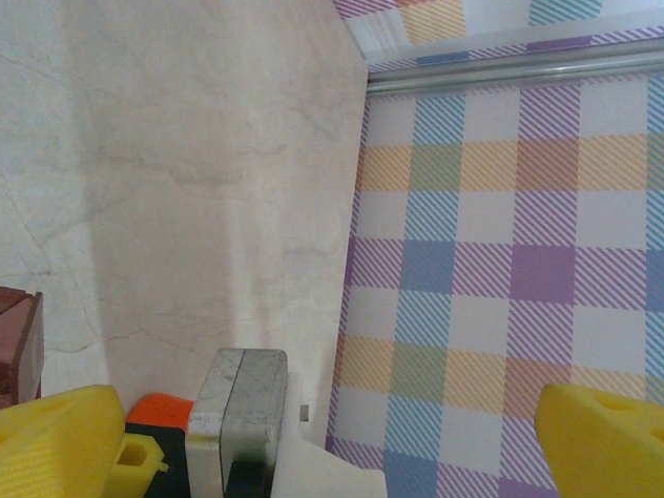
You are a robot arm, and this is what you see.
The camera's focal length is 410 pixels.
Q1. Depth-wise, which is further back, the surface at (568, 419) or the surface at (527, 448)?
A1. surface at (527, 448)

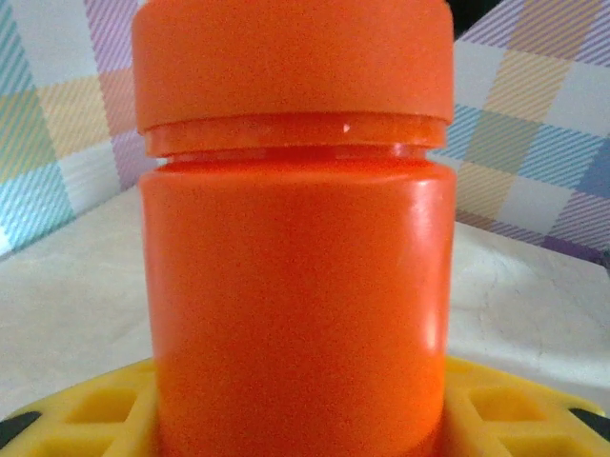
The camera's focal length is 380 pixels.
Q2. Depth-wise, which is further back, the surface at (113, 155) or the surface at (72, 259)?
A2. surface at (113, 155)

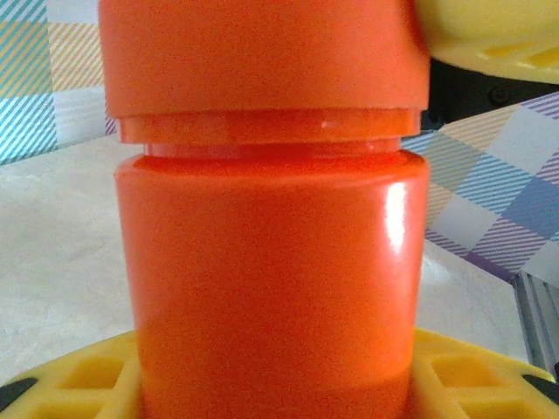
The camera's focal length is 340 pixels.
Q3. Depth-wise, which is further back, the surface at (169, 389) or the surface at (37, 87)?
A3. surface at (37, 87)

